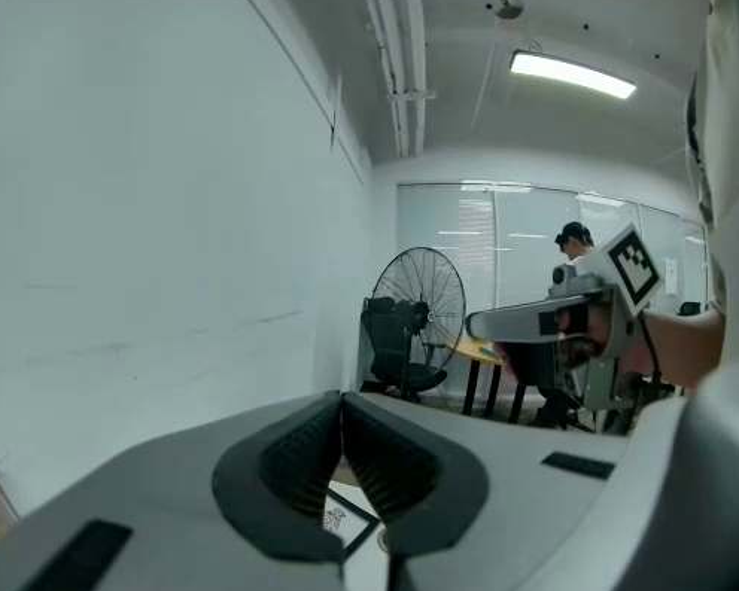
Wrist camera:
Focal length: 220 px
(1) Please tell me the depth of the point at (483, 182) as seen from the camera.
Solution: 234.0 centimeters.
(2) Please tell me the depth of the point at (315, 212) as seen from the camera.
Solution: 106.8 centimeters.
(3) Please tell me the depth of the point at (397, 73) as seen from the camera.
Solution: 124.6 centimeters.
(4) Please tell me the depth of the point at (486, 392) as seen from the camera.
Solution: 247.3 centimeters.
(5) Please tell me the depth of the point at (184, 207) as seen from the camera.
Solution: 37.6 centimeters.
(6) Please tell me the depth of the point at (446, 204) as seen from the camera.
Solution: 245.9 centimeters.
